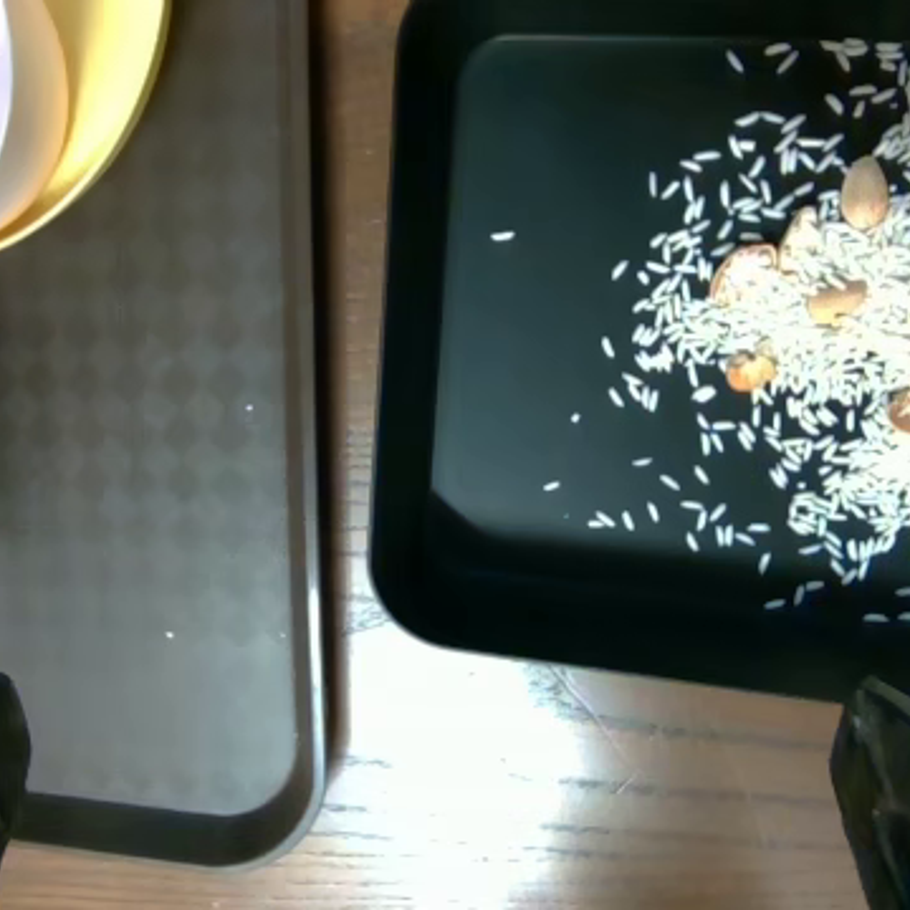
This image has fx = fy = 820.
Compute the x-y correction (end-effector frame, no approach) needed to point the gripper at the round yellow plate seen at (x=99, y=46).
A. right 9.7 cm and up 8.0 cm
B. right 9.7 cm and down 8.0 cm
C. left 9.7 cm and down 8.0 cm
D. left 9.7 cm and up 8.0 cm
D

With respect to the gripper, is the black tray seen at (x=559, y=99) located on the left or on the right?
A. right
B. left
A

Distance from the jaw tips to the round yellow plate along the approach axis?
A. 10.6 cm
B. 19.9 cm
B

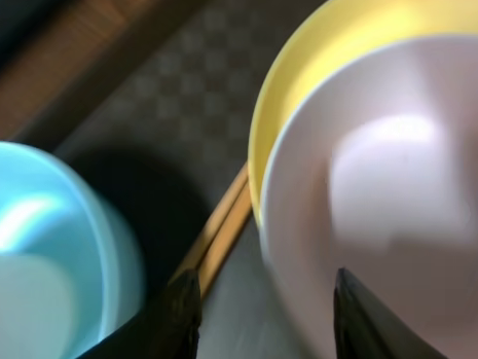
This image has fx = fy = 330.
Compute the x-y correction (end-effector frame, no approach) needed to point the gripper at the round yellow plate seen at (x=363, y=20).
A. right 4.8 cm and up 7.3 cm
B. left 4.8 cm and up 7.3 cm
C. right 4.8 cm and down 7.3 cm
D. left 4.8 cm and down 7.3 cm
A

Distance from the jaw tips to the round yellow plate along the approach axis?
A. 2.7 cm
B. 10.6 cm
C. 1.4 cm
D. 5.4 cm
B

